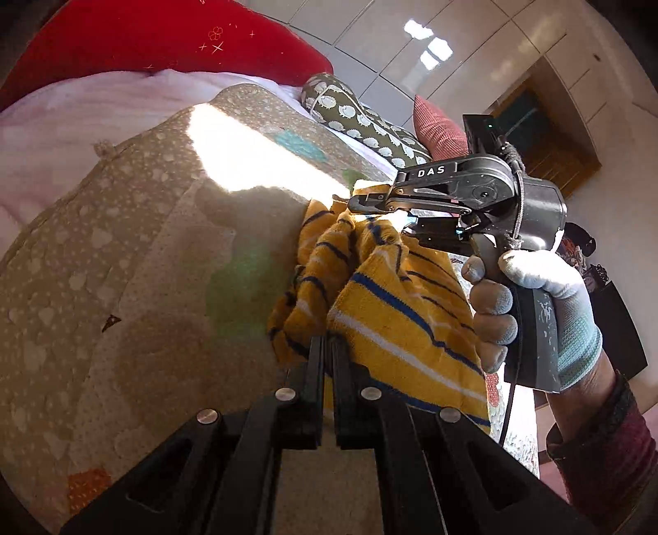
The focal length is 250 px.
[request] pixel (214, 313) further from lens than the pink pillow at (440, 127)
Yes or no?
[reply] No
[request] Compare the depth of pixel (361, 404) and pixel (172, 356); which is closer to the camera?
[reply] Pixel (361, 404)
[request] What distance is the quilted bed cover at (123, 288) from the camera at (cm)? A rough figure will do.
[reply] Approximately 12 centimetres
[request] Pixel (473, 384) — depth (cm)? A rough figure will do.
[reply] Approximately 18 centimetres
